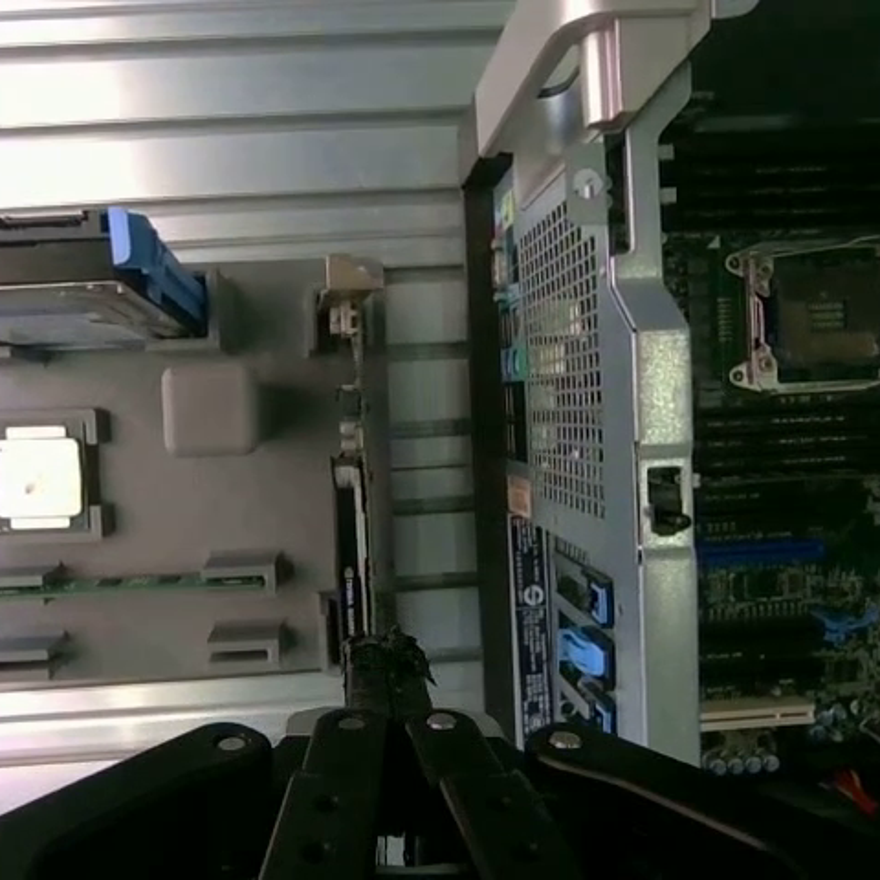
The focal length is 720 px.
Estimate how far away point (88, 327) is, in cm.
27.9
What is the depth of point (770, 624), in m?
0.363
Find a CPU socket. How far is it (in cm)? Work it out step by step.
Pixel: (827, 316)
Endpoints: (821, 242), (826, 390)
Span in pixels = sqrt((826 - 821)**2 + (390 - 242)**2) = 148 px
Real span ~ 7.3 cm
Depth = focal length * real span / span in pixels = 720 * 7.3 / 148 = 35.5 cm
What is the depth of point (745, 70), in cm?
28.4
